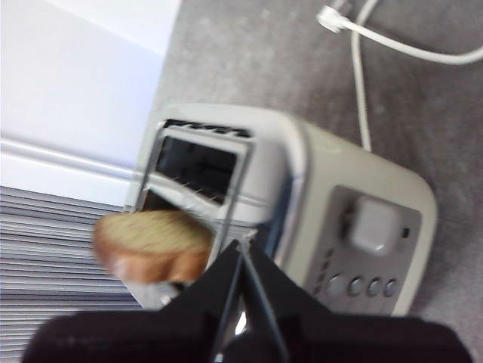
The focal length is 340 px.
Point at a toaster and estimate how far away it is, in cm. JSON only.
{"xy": [343, 218], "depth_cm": 19.9}
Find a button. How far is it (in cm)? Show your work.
Pixel: (391, 286)
Edges: (388, 296), (393, 279)
Size in the image = sqrt((393 - 388)**2 + (296 - 279)**2) = 18 px
Physical size ~ 1.3 cm
Depth = focal length * physical size / size in the image = 340 * 1.3 / 18 = 24.6 cm
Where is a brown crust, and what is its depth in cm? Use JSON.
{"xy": [182, 266], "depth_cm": 22.9}
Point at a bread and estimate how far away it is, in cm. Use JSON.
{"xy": [153, 246], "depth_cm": 23.5}
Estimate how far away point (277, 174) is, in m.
0.192
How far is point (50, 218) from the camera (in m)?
1.268
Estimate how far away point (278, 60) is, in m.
0.516
